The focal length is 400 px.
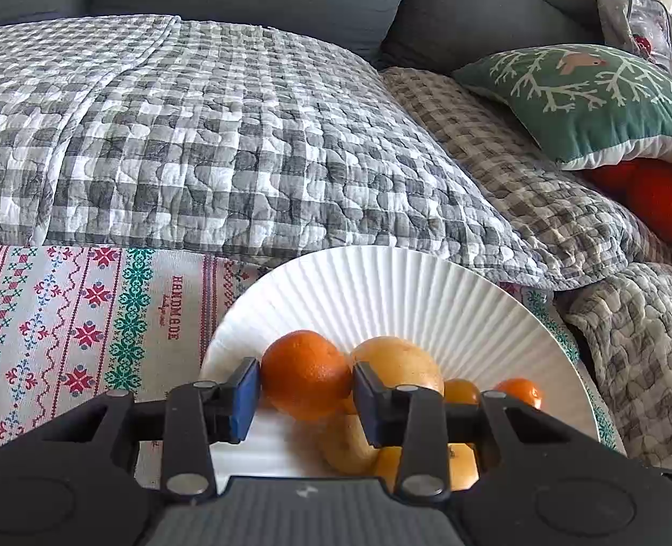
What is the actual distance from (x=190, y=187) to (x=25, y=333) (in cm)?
13.5

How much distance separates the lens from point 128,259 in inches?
8.69

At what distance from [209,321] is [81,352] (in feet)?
0.243

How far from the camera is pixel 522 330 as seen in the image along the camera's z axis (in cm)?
23.2

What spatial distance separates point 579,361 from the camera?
0.279 m

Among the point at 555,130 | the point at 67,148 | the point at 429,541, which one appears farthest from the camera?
the point at 555,130

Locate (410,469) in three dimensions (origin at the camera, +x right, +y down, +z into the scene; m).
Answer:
(0.014, 0.036, 0.067)

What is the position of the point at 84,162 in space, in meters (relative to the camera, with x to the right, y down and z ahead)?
(-0.161, -0.072, 0.213)

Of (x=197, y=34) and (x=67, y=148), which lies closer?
(x=67, y=148)

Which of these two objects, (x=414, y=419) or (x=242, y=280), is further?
(x=242, y=280)

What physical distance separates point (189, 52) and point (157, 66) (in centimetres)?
9.8

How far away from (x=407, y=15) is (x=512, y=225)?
51.7cm

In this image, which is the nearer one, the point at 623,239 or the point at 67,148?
the point at 67,148

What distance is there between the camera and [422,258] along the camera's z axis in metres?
0.247

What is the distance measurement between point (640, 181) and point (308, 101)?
439 mm

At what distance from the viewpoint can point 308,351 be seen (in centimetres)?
14.3

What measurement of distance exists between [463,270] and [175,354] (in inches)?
7.10

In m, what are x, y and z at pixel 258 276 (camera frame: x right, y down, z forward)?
(-0.047, 0.002, 0.243)

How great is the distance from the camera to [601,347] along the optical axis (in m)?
0.267

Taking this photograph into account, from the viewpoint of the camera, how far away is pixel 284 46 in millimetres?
517

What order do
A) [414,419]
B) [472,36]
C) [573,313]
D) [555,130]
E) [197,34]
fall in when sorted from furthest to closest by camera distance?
[472,36], [197,34], [555,130], [573,313], [414,419]

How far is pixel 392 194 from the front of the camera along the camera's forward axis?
0.912 ft

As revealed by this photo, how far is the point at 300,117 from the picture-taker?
0.983ft
